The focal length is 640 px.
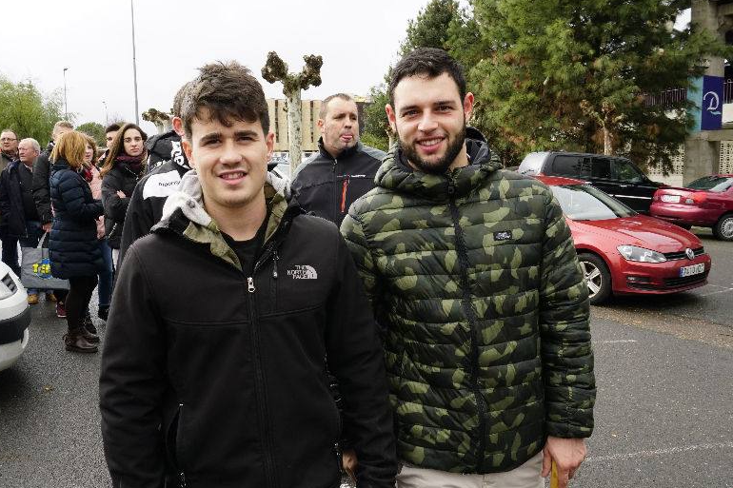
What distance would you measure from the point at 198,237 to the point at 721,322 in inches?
289

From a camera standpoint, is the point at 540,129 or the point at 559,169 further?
the point at 540,129

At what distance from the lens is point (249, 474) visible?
1555 mm

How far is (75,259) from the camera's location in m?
5.44

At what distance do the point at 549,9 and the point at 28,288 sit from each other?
16603 mm

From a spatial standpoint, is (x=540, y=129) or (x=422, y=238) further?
(x=540, y=129)

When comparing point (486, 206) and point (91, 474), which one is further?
point (91, 474)

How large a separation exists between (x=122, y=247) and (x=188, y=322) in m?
2.16

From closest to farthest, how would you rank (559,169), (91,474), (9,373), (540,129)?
(91,474)
(9,373)
(559,169)
(540,129)

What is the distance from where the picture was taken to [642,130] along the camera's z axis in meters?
19.7

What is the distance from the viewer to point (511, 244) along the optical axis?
1940 mm

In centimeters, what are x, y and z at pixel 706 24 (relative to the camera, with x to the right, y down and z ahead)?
(1081, -698, 2101)

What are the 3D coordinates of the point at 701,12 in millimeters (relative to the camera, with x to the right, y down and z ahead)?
(10652, -7365, 21056)

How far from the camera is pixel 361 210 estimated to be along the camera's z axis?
2014mm

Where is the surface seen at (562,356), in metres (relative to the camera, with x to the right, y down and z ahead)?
(0.60, 0.35, 1.99)

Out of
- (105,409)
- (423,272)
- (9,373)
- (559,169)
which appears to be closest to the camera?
(105,409)

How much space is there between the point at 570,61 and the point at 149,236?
61.2 ft

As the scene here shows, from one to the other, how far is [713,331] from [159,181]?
20.0 feet

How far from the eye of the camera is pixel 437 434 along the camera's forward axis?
6.26ft

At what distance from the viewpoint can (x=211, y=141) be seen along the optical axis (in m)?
1.64

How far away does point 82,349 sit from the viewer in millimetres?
5620

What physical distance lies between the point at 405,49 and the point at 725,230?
76.4 feet

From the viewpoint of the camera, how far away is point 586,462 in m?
3.82
